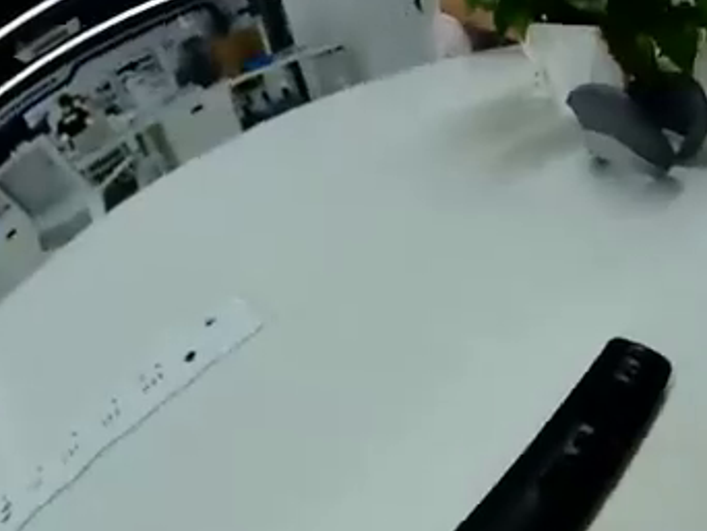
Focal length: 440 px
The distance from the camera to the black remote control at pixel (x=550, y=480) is 14.4 cm.
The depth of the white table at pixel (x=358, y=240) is 35.4 cm.
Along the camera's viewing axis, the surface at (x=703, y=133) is 32.4 cm out.
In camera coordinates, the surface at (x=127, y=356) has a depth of 32.5 cm.
